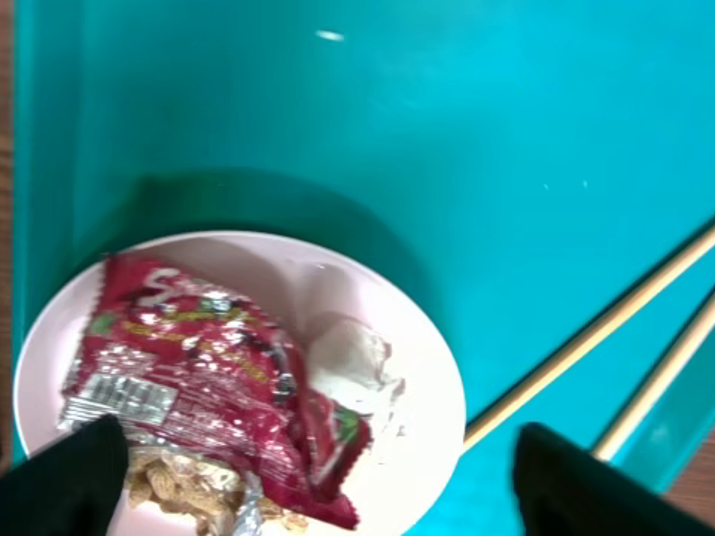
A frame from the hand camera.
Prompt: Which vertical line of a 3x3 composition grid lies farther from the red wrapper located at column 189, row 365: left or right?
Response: right

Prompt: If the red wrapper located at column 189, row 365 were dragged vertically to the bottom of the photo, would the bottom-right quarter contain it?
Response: no

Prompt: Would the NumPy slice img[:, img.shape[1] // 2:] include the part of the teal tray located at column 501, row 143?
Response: yes

